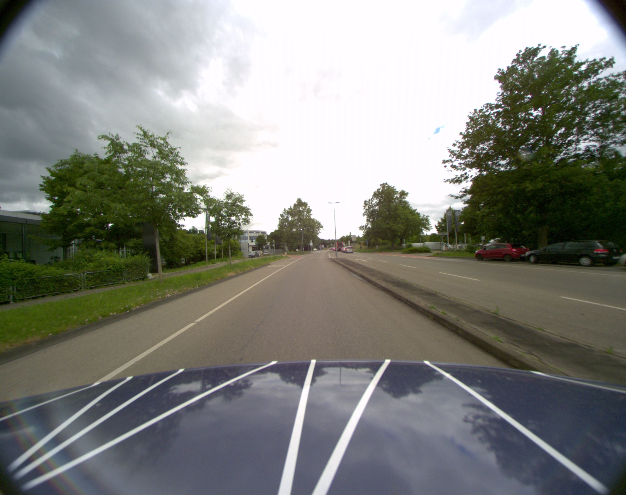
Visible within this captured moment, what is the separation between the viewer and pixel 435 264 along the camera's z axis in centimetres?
1891

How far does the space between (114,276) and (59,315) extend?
9078mm

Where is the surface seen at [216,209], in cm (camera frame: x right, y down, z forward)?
(-754, -307, 1689)

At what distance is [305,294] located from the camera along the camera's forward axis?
793 cm

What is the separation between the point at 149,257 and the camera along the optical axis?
57.2 feet

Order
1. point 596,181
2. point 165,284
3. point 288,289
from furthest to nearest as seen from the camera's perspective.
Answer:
point 596,181 > point 165,284 > point 288,289

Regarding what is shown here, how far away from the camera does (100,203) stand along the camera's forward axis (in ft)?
26.5

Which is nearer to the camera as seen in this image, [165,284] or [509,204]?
[165,284]

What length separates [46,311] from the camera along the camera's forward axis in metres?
5.85

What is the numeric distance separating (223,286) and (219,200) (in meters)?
9.63

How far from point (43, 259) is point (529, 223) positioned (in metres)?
44.1

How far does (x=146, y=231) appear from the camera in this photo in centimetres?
1757

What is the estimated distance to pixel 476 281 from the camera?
976 cm

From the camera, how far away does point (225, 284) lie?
37.2 ft

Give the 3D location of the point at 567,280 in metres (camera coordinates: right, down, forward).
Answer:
(10.55, 1.29, 9.15)

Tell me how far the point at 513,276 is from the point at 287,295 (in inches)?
442

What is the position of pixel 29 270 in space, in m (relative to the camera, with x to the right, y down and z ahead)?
(-12.00, 0.86, 9.27)

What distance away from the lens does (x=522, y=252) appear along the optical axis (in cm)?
1657

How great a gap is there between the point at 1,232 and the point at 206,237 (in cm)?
1694

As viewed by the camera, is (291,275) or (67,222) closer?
(291,275)

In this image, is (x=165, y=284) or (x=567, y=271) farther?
(x=567, y=271)

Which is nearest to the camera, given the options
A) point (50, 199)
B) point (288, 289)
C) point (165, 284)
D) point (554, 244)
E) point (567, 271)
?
point (288, 289)

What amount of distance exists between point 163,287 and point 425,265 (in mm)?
18438
